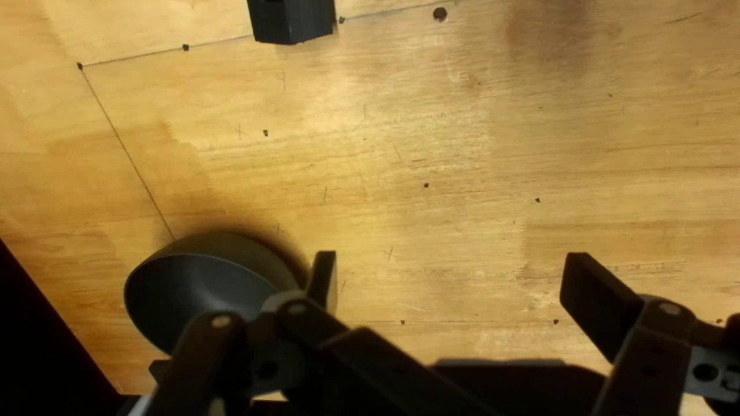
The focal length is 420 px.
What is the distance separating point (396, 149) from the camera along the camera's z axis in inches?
13.52

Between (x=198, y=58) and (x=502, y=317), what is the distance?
36.1cm

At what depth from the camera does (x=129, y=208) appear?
0.42 meters

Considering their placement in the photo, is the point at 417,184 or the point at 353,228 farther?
the point at 353,228

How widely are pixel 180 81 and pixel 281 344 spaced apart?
29.9cm

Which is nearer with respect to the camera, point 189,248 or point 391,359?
point 391,359

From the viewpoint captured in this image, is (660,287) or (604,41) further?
(660,287)

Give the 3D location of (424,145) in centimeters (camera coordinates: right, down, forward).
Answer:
(4.2, -5.1, 33.8)

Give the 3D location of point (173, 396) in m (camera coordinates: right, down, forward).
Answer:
(-0.039, 0.037, 0.083)

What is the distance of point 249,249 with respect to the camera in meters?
0.37

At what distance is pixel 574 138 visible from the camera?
31.5cm

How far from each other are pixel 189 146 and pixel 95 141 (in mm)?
92

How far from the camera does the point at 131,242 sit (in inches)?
17.47

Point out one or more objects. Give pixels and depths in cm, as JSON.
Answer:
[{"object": "bowl", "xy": [202, 283], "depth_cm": 44.8}]

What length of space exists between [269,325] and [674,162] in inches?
12.84

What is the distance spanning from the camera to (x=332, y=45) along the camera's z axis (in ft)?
1.01

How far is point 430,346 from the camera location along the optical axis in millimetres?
465

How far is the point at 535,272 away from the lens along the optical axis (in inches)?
15.30
